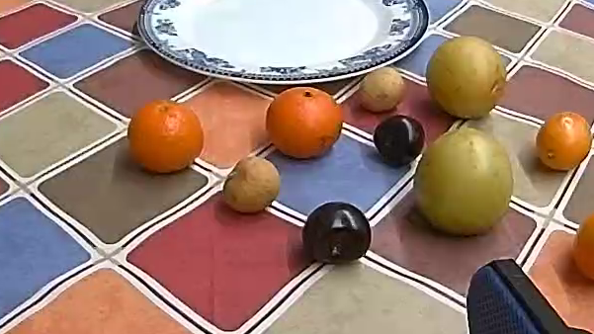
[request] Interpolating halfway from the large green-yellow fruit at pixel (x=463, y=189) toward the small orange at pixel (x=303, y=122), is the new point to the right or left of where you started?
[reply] left
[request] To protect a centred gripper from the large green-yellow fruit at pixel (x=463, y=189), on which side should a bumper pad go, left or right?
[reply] right
